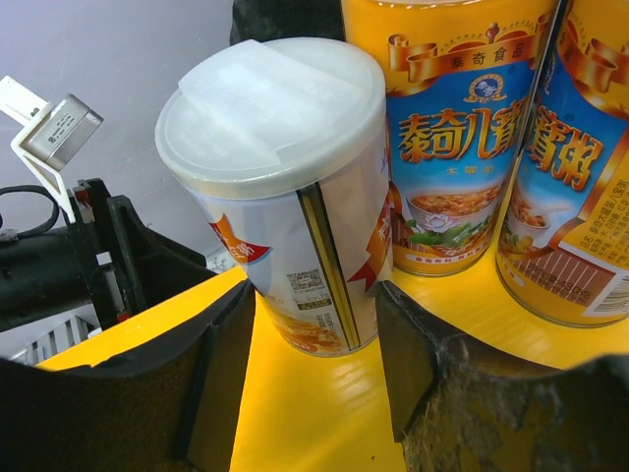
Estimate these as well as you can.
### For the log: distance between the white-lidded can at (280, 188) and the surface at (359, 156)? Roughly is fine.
0.02 m

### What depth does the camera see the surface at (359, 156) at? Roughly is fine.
0.10 m

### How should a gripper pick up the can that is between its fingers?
Close the fingers evenly around its sides and lift it upright, without pulling on the lid.

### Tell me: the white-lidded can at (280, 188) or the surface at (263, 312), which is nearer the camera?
the white-lidded can at (280, 188)

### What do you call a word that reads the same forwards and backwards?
A palindrome

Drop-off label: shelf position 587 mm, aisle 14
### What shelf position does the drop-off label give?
The label gives a shelf position of 587 mm.

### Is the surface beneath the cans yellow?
Yes, it is.

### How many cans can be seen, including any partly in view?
Three cans

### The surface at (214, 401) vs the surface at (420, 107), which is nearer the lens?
the surface at (214, 401)

